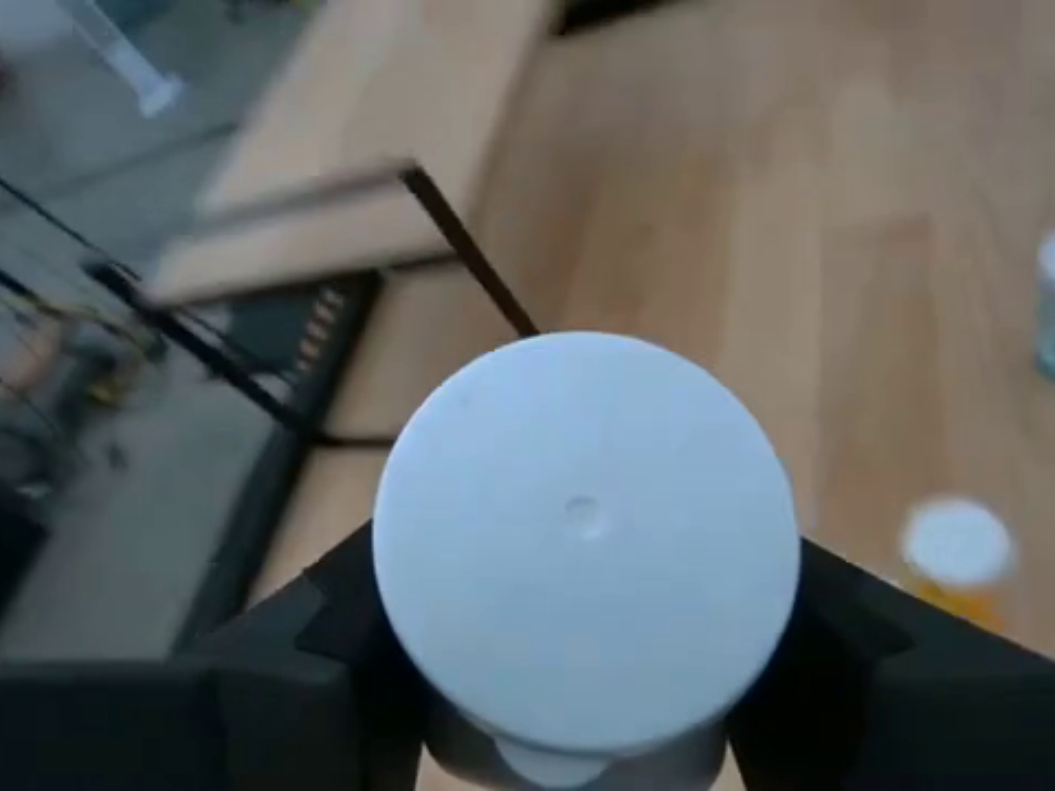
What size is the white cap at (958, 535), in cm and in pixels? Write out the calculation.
True size ≈ 2.6 cm
Edge pixels: (958, 499), (958, 587)
Size in pixels = 587 - 499 = 88 px
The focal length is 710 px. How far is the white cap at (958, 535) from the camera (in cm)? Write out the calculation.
Distance = focal length · true size / size in pixels = 710 · 2.6 / 88 = 21.0 cm
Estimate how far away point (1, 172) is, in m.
4.04
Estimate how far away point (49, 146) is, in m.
4.27
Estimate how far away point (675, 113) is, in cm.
47.2
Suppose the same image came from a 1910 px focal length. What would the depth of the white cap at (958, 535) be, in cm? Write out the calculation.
Distance = focal length · true size / size in pixels = 1910 · 2.6 / 88 = 56.4 cm
